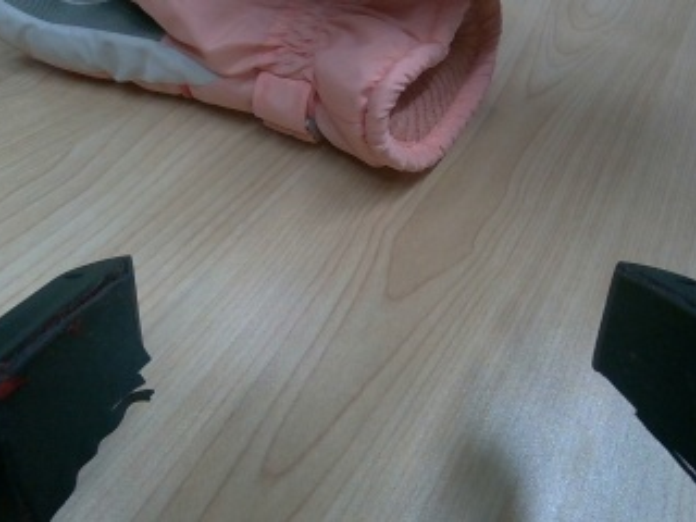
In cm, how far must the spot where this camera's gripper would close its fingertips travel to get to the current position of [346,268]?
3.1

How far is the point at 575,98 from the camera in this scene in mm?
211

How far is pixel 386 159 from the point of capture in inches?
6.11

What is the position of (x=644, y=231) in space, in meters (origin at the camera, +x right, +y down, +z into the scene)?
(0.099, -0.010, 0.163)

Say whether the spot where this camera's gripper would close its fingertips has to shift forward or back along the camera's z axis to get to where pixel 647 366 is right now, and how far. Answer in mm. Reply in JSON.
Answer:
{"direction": "back", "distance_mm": 33}

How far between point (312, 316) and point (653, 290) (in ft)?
0.267

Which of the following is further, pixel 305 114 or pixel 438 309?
pixel 305 114

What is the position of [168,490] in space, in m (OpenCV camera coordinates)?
(-0.040, 0.051, 0.102)

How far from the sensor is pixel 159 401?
0.376ft

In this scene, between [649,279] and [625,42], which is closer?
[649,279]

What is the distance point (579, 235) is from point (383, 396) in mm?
89

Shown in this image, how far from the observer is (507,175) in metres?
0.176

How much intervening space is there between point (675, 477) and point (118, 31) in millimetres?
224

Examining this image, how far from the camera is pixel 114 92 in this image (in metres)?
0.194

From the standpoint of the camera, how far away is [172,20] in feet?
0.536

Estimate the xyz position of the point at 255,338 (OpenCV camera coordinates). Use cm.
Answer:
(-2.5, 2.1, 12.7)

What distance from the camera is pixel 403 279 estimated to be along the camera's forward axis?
0.143 metres

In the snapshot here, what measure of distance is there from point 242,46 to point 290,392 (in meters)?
0.118

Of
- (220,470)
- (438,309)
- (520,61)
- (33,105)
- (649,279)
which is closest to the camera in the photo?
(649,279)

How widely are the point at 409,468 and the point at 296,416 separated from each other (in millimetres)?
29

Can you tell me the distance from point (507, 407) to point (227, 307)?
0.079m

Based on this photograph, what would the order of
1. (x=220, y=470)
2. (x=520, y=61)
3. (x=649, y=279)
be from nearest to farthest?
(x=649, y=279) → (x=220, y=470) → (x=520, y=61)

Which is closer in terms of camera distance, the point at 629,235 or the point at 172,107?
the point at 629,235

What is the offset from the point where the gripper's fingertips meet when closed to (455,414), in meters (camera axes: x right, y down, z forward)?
(0.023, 0.030, 0.004)

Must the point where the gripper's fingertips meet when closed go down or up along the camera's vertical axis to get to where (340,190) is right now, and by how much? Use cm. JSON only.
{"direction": "up", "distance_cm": 3.2}

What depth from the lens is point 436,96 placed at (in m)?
0.179

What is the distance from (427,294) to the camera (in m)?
0.140
